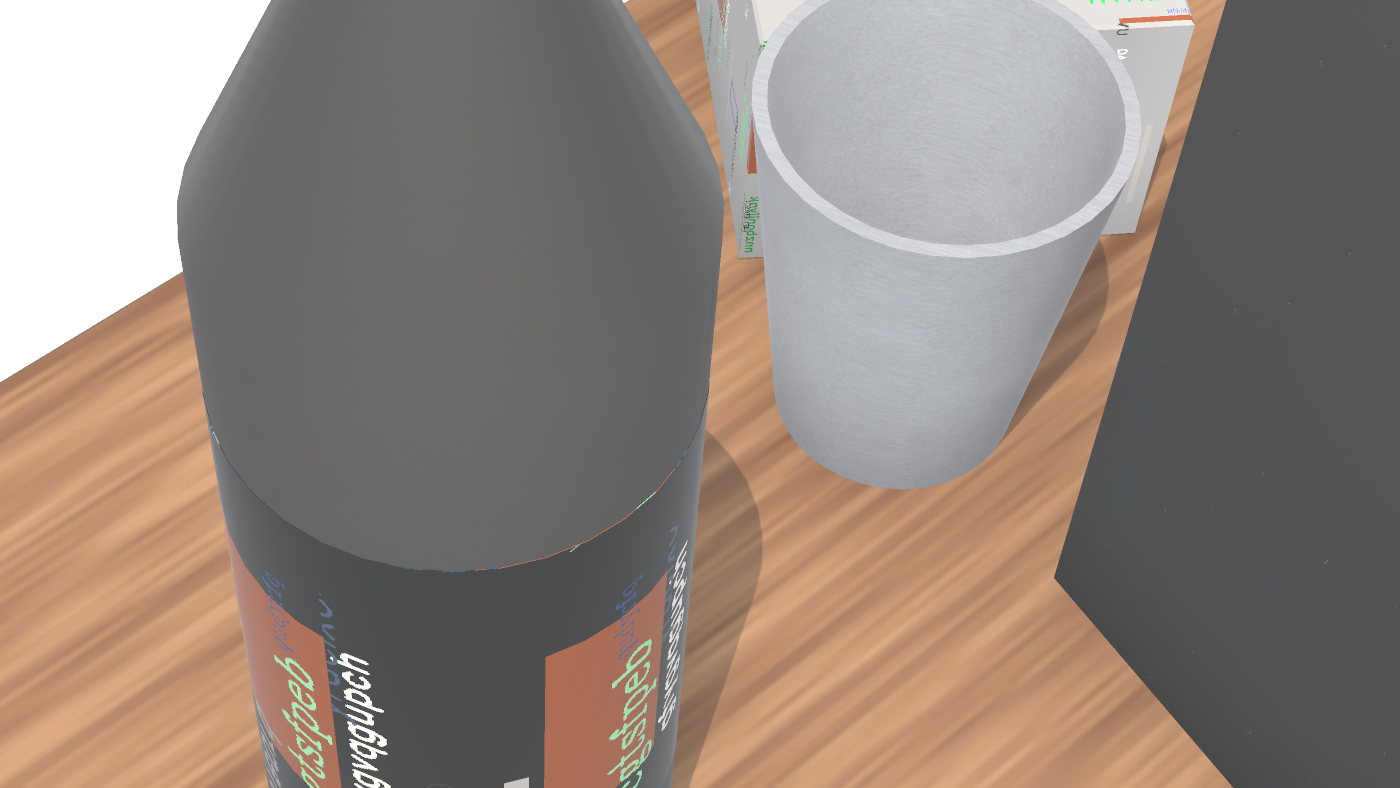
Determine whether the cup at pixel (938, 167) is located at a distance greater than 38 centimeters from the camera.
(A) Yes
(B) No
A
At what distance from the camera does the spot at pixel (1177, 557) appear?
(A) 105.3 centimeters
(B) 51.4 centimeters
B
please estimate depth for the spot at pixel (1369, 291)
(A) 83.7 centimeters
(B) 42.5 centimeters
B
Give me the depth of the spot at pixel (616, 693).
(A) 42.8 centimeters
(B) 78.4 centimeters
A
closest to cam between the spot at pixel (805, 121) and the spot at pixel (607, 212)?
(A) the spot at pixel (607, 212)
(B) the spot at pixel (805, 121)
A
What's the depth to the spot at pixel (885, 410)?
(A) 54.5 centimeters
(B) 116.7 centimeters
A
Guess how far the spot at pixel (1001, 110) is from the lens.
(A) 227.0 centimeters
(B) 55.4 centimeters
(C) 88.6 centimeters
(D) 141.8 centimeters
B
